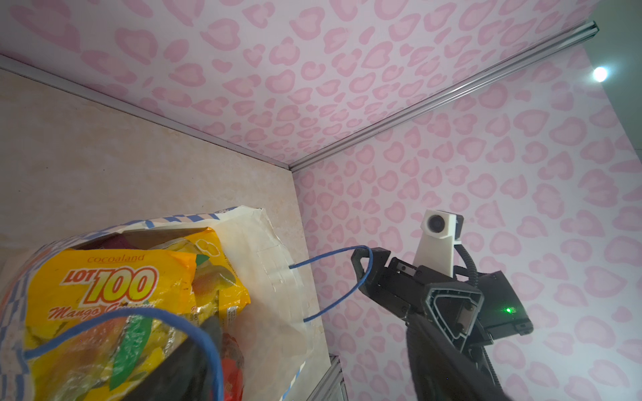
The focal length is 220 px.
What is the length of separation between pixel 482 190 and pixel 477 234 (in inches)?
5.04

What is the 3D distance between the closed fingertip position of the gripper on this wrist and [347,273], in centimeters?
83.3

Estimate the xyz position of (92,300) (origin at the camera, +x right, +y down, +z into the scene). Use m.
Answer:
(-0.174, 0.074, 0.176)

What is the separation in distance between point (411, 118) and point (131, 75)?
780mm

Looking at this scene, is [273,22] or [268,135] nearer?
[273,22]

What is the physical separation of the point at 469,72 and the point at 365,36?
42.2 cm

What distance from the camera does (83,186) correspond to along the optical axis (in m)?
0.35

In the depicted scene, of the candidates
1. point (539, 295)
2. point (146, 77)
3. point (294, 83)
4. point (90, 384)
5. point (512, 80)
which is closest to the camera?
point (90, 384)

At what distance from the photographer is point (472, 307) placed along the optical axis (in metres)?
0.23

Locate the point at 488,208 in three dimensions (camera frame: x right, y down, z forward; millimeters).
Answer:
(532, 24, 681)

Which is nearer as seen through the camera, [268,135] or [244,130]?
[244,130]

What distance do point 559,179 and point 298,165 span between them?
2.693 ft

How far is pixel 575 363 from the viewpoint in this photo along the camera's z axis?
582 mm

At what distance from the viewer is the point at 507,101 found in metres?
0.67

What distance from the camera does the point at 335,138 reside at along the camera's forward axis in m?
0.86

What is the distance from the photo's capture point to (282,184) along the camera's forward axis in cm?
85.5

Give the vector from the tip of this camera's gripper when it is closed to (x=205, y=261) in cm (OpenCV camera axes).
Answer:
(-12.2, 1.5, 16.1)

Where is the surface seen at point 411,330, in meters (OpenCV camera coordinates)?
(0.040, 0.050, 0.091)

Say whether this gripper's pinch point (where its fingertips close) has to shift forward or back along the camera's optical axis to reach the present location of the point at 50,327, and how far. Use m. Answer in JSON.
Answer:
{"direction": "forward", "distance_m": 0.061}

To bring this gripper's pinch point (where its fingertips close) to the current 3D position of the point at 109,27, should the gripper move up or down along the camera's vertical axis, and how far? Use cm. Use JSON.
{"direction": "up", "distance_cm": 29.7}

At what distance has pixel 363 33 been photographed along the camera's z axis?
465mm

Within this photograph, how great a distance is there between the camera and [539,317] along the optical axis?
2.023 feet

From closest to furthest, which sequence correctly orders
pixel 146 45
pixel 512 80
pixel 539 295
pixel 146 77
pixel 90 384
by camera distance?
pixel 90 384 < pixel 146 45 < pixel 146 77 < pixel 539 295 < pixel 512 80

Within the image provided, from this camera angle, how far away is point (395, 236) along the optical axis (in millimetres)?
799

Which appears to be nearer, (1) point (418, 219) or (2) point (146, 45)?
(2) point (146, 45)

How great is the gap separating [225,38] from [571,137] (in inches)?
34.87

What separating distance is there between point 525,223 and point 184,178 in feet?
3.00
